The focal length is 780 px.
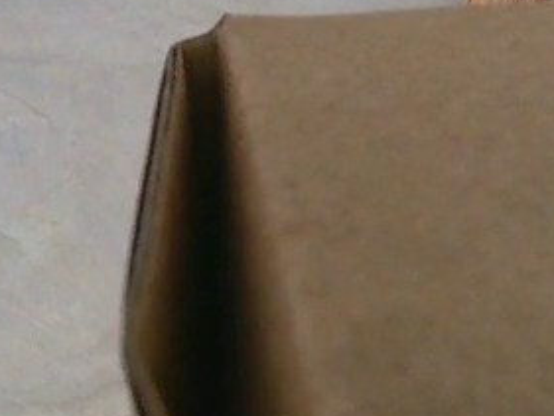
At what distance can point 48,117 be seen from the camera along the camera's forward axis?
12.61 inches

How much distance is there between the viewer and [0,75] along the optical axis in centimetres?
32.5

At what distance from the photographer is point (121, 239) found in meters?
0.308

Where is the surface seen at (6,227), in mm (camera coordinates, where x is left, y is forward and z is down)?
(110, 307, 8)

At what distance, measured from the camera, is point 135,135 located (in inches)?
12.57

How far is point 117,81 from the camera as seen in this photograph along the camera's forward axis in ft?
1.067

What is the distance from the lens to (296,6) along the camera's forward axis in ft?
1.104

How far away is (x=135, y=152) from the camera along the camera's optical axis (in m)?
0.317

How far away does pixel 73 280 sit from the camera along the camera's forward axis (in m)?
0.302

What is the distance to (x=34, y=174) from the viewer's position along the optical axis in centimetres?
31.3
